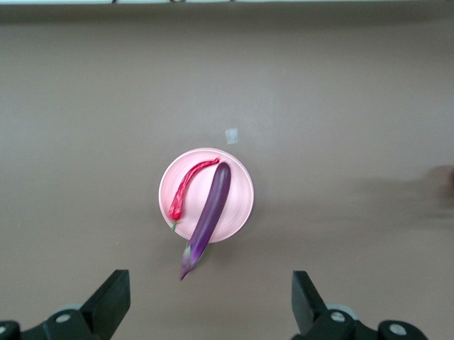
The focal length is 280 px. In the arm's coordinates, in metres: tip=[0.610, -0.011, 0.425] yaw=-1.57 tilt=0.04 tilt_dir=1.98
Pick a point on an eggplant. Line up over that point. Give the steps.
Eggplant: pixel (210, 212)
Spot straight below the gripper: (232, 181)
Offset right in the image: about -0.045 m
Offset up in the image: about -0.058 m
Image right, in the arm's axes = (cos(yaw), sin(yaw)) = (cos(-1.57), sin(-1.57)) = (0.001, -1.000)
Image up, in the arm's axes = (-sin(yaw), cos(yaw)) = (1.000, 0.001)
Move = offset right * image right + offset up * image up = -0.045 * (0.001, -1.000) + (-0.058) * (1.000, 0.001) = (-0.058, 0.045) m
New position = tip + move = (0.610, -0.011) + (-0.058, 0.045) = (0.552, 0.034) m
Distance to move = sqrt((-0.058)^2 + 0.045^2) = 0.073 m
Already lined up (within 0.02 m)? 0.073 >= 0.02, so no
